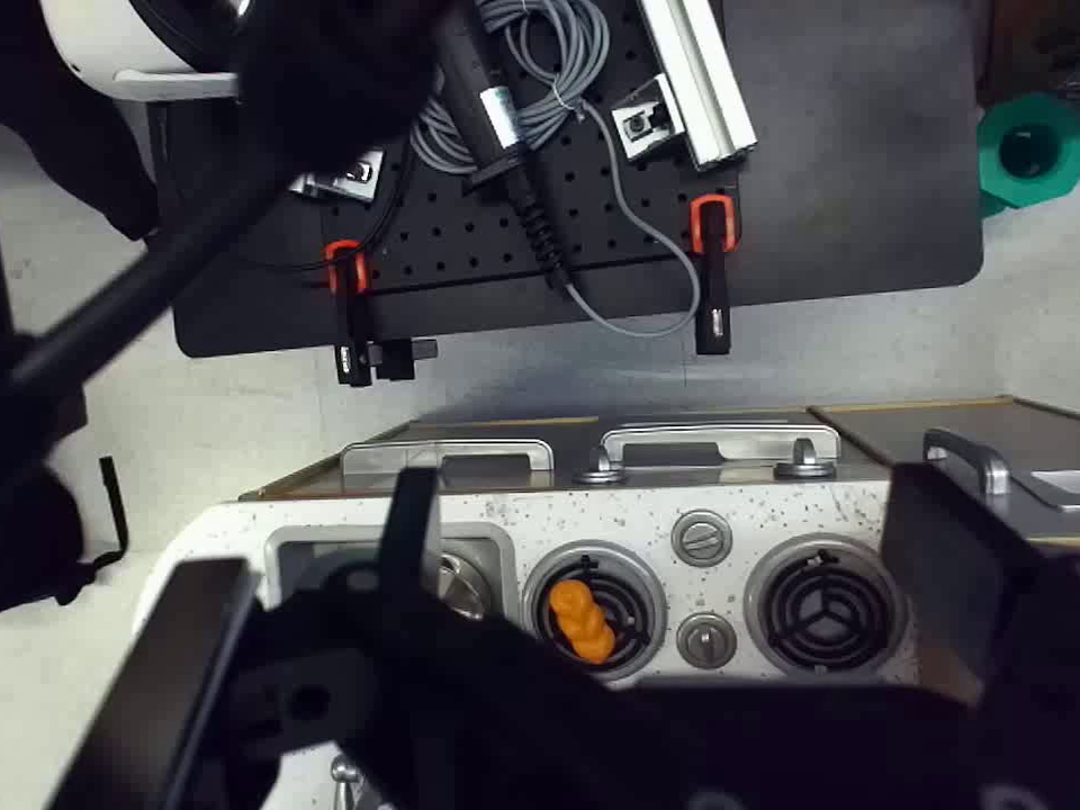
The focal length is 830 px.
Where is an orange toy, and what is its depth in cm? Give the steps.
Pixel: (574, 605)
Endpoints: (558, 582), (605, 659)
Apparent size = sqrt((605 - 558)**2 + (659 - 582)**2) = 90 px
True size ~ 7.8 cm
Distance from the camera = focal length * true size / apparent size = 830 * 7.8 / 90 = 71.9 cm
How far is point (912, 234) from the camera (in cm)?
59.6
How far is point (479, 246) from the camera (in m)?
0.65
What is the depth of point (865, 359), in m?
1.26
